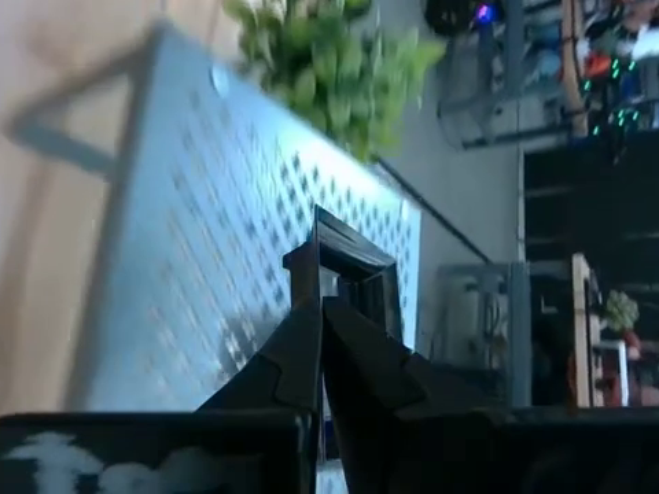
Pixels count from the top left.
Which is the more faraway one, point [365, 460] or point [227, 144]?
Point [227, 144]

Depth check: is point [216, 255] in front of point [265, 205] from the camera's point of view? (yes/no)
Yes

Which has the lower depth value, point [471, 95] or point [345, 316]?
Point [345, 316]

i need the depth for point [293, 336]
0.081m

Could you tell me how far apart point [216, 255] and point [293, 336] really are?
0.097m

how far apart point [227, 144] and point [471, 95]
3.266m

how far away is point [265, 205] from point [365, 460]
0.136m

